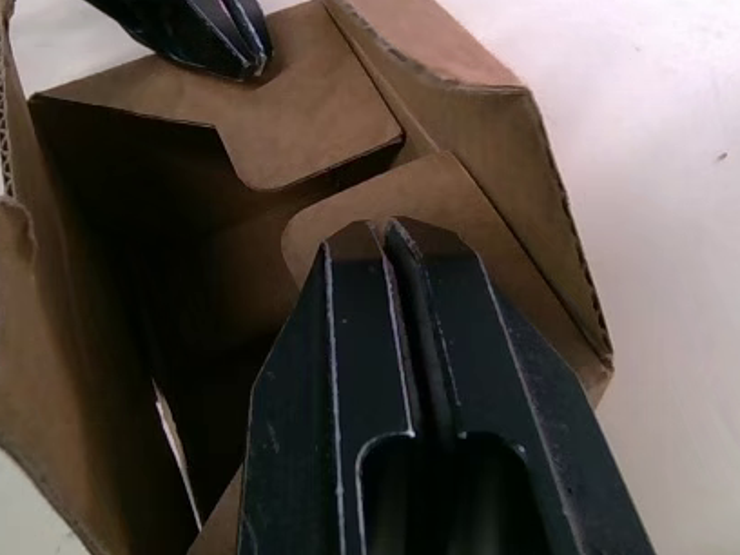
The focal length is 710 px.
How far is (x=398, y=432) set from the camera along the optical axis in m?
0.061

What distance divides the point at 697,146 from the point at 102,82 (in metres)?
0.149

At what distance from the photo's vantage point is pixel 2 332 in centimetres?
5.8

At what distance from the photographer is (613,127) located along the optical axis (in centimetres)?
19.3

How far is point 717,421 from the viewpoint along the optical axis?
0.477 feet

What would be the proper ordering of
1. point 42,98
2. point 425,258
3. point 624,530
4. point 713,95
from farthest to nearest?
point 713,95
point 42,98
point 425,258
point 624,530

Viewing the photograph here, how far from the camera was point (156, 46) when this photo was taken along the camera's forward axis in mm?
135

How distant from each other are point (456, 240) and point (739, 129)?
136 mm

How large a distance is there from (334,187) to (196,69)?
0.036m

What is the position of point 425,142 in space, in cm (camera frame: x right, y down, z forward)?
(1.0, -2.4, 12.3)

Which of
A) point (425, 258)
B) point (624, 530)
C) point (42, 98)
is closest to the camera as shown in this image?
point (624, 530)

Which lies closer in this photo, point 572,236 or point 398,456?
point 398,456

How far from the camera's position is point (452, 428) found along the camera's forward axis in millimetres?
63

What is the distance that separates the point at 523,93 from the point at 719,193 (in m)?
0.114

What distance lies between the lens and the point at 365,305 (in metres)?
0.072

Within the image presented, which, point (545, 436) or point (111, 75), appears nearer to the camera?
point (545, 436)

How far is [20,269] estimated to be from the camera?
6.7cm

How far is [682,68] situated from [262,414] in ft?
0.617

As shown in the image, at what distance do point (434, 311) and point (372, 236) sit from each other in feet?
0.076

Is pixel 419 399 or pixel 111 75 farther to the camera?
pixel 111 75

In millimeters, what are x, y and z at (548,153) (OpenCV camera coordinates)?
(22, -15, 88)

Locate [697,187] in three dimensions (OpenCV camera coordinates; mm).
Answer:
(81, -23, 179)

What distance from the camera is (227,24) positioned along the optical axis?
128 millimetres
